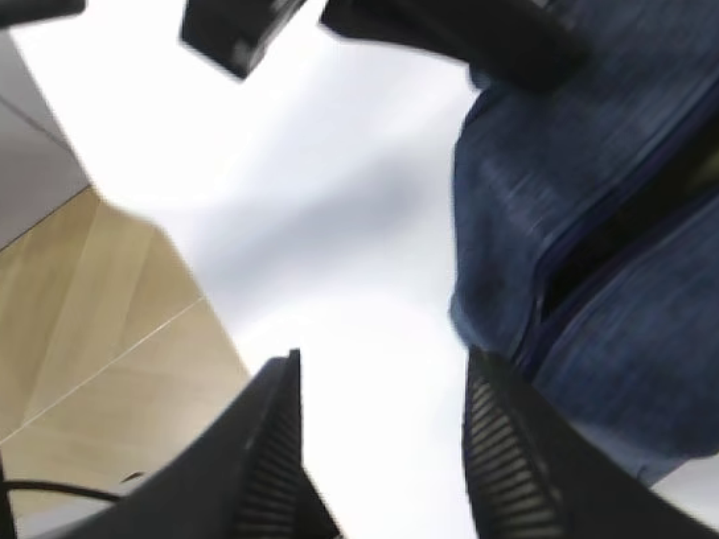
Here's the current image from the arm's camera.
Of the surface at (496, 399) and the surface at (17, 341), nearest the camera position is the surface at (496, 399).
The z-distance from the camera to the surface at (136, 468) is 109.0 cm.
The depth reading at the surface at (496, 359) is 11.2 cm.
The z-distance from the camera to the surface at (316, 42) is 44.5 cm.
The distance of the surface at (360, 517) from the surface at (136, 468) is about 85.3 cm.
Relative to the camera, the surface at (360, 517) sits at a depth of 34.3 cm.
